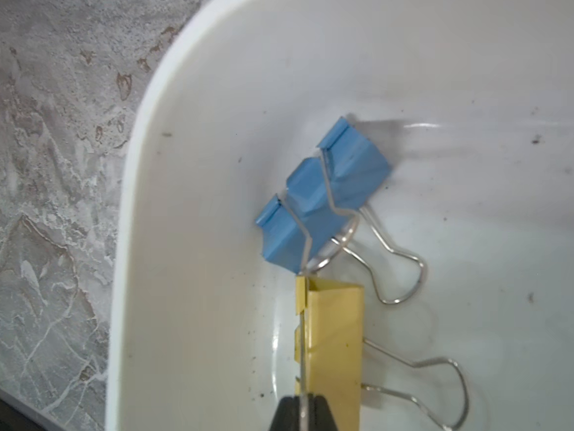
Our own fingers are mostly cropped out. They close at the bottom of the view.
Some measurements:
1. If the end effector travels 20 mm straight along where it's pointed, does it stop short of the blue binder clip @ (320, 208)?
yes
